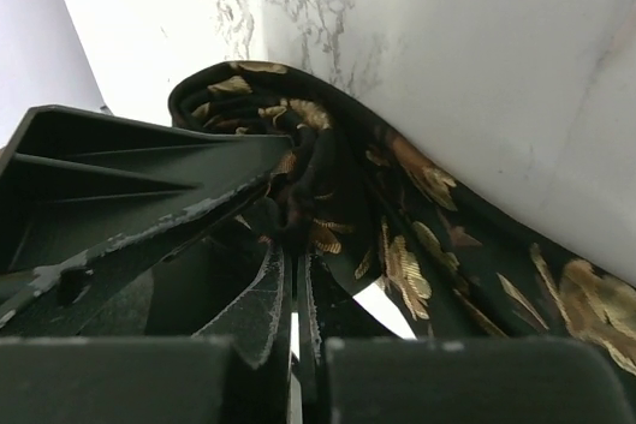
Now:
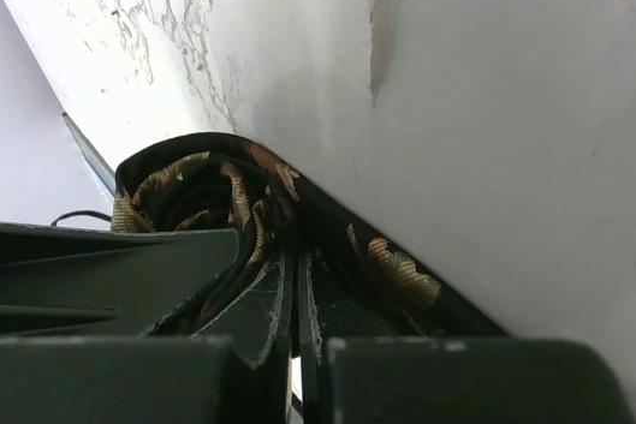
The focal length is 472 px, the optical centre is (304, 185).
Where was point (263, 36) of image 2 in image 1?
[439, 9]
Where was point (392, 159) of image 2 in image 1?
[598, 144]
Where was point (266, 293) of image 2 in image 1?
on the gripper
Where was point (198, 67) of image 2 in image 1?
[323, 49]
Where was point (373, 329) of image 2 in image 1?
on the gripper
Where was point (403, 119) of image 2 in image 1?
[634, 97]
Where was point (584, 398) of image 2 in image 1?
on the gripper
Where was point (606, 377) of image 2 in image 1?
on the gripper
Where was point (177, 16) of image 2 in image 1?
out of view
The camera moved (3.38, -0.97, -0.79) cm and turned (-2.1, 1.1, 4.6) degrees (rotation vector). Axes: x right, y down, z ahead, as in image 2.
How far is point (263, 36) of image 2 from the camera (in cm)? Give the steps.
Same point in image 1: (439, 9)
Lens distortion: small
Corrected for the turn = (439, 9) rotated by (2.1, -1.1, -4.6) degrees = (416, -20)
Shift in x = 416 − 263 = 153 px
Pixels from centre = 416 − 304 = 112 px
Depth = (focal length × move right − pixels from centre × move ahead) / shift = (472 × 3.38 − 112 × (-0.79)) / 153 = (1595.36 − (-88.48)) / 153 = 1683.84 / 153 = 11.0 cm
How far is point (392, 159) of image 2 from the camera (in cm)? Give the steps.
Same point in image 1: (598, 144)
Lens distortion: small
Corrected for the turn = (598, 144) rotated by (2.1, -1.1, -4.6) degrees = (582, 104)
Shift in x = 582 − 392 = 190 px
Pixels from centre = 582 − 304 = 278 px
Depth = (focal length × move right − pixels from centre × move ahead) / shift = (472 × 3.38 − 278 × (-0.79)) / 190 = (1595.36 − (-219.62)) / 190 = 1814.98 / 190 = 9.6 cm
